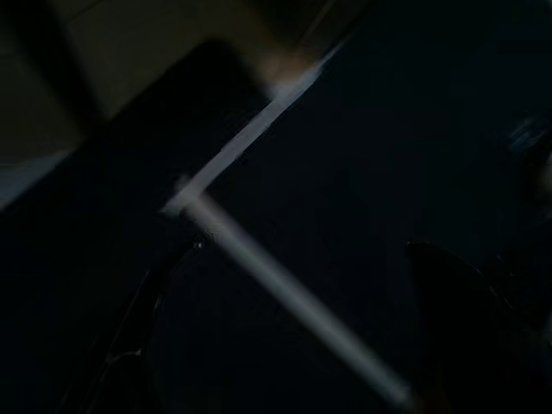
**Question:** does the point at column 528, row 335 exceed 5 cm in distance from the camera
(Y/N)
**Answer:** Y.

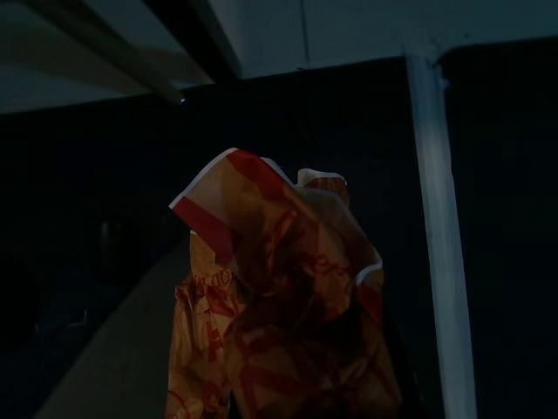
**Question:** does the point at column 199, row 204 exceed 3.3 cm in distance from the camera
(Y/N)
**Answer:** Y.

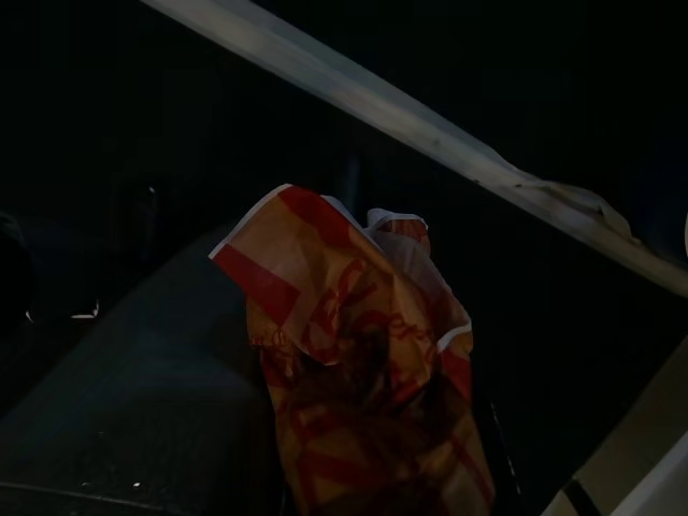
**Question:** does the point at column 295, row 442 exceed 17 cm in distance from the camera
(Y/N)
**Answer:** N.

